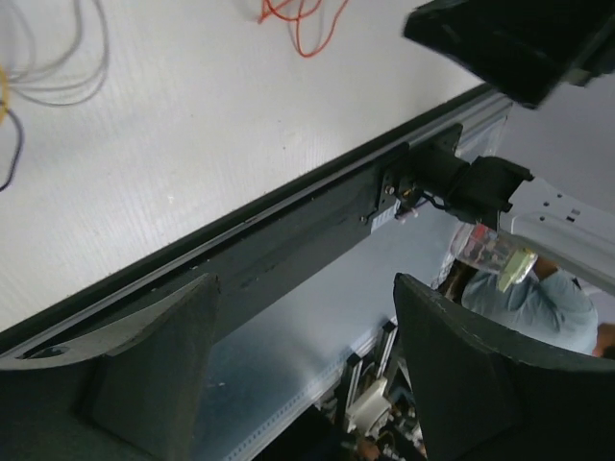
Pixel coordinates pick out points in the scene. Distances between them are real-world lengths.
The point at [416, 171] lies at a distance from the point at [455, 173] of about 5.4 cm.
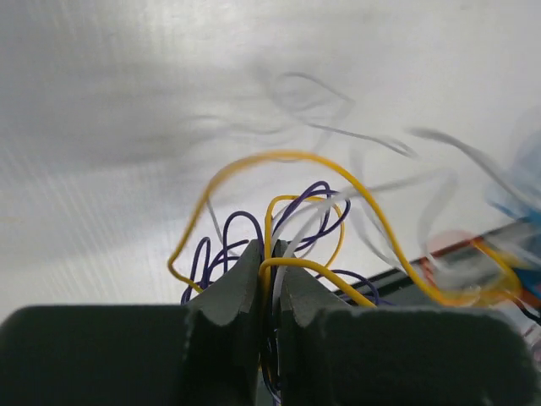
The point at [201, 31] lies at a distance from the point at [474, 191] of about 29.9 cm.
